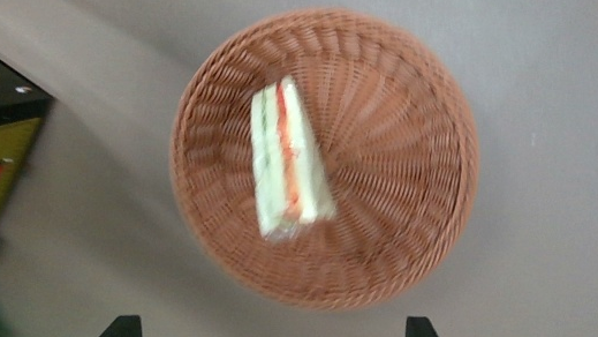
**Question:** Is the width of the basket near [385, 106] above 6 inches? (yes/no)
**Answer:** yes

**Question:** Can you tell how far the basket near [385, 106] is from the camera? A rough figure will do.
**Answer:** That's 44 centimeters.

